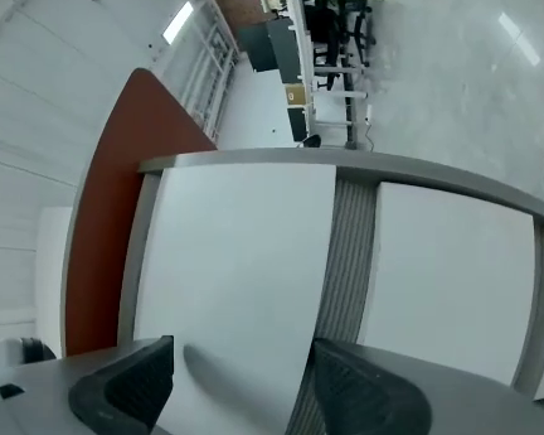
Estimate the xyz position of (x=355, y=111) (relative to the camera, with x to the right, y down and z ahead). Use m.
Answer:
(1.396, -1.737, 2.941)

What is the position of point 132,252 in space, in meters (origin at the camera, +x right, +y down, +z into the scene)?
(-0.102, 0.024, 0.114)

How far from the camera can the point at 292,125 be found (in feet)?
9.606

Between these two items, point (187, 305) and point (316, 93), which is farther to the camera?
point (316, 93)

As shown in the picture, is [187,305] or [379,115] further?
[379,115]

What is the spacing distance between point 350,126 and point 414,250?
12.955 feet

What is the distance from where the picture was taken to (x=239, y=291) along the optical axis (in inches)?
3.60

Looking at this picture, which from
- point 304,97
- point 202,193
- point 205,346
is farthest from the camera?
point 304,97

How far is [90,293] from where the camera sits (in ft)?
0.289

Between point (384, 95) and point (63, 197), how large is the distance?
3322 mm

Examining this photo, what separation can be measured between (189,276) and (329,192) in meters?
0.092

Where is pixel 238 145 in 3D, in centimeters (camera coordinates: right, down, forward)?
(-64.7, -148.3, 379.5)

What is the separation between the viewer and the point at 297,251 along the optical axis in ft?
0.335

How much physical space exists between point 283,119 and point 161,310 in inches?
163.01

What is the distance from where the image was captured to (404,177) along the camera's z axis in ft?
0.318

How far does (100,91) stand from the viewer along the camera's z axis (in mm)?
1541

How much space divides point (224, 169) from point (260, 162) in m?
0.023

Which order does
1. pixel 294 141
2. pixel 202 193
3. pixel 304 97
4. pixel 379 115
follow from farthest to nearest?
pixel 294 141 > pixel 304 97 > pixel 379 115 > pixel 202 193

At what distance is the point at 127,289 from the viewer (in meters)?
0.105

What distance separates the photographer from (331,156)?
4.14 inches

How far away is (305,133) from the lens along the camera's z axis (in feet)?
10.003

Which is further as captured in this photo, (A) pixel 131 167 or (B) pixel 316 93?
(B) pixel 316 93

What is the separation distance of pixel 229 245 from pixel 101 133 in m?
0.125
